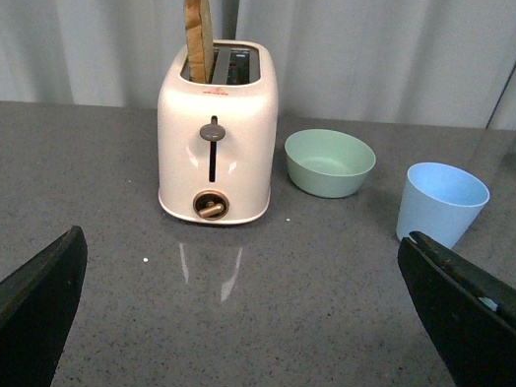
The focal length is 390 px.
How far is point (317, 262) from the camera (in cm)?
41.6
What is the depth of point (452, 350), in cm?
8.2
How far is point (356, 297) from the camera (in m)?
0.377
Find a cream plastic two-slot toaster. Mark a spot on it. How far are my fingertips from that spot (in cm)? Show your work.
Where the fingertips would meet: at (238, 243), depth ≈ 10.2 cm
Cream plastic two-slot toaster: at (217, 127), depth ≈ 36.9 cm
Forward = object depth − fingertip depth = 36.9 − 10.2 = 26.7 cm
Right of the fingertips ≈ 0.3 cm
Down from the fingertips ≈ -5.2 cm
Total distance = √(forward² + right² + down²) = √(26.7² + 0.3² + (-5.2)²) = 27.2 cm
